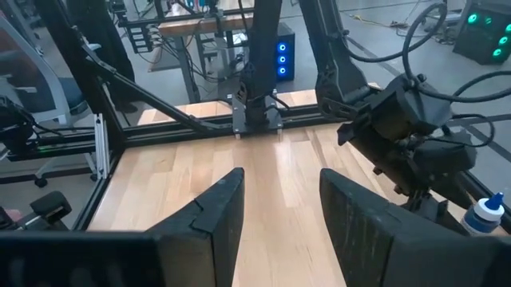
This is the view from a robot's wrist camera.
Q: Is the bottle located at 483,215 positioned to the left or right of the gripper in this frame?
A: right
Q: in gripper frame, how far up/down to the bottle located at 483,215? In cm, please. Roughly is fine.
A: down: 16
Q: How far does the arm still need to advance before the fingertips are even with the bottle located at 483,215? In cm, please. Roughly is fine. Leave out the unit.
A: 19
